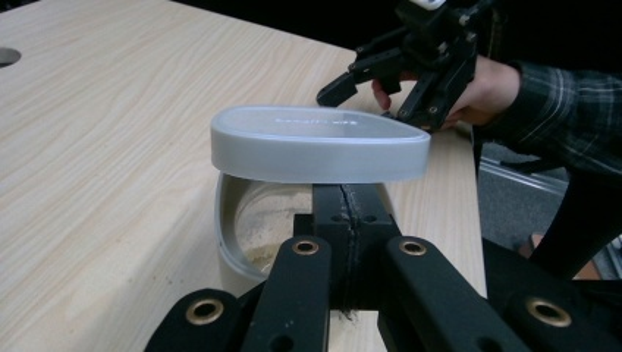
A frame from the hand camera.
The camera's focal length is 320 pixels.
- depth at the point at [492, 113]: 303 mm
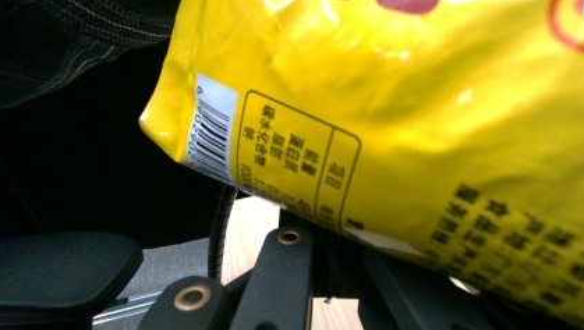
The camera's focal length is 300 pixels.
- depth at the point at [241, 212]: 396 mm
